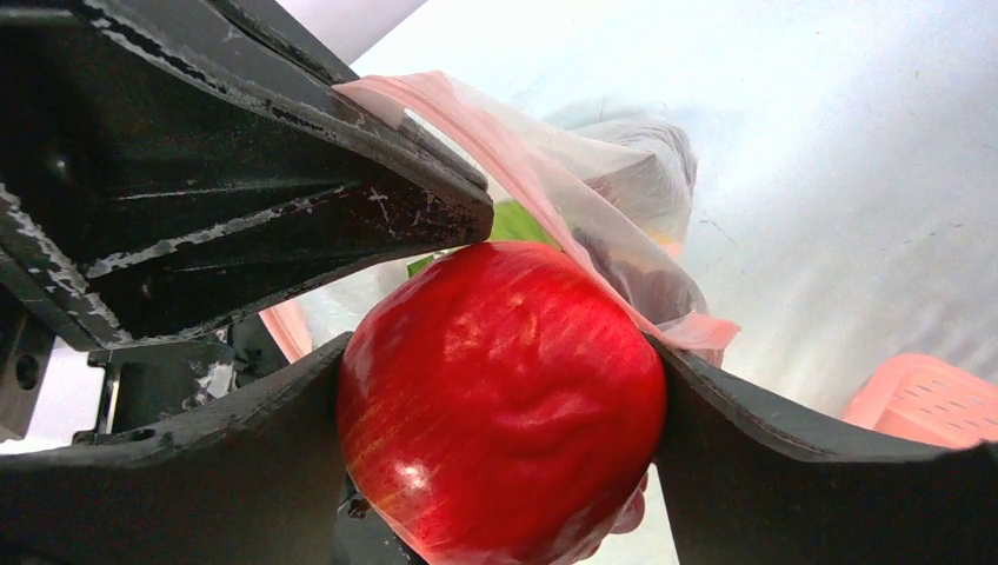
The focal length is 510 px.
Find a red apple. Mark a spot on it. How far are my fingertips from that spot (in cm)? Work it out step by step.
Where the fingertips would meet: pixel (501, 343), depth: about 14.9 cm
Red apple: pixel (500, 397), depth: about 9.7 cm
Forward = object depth - fingertip depth = 9.7 - 14.9 = -5.2 cm
Right of the fingertips: about 0.0 cm
Down from the fingertips: about 0.4 cm
Distance = sqrt(forward^2 + right^2 + down^2) = sqrt((-5.2)^2 + 0.0^2 + 0.4^2) = 5.2 cm
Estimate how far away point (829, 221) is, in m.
0.351
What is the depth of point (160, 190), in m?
0.090
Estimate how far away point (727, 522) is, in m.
0.091
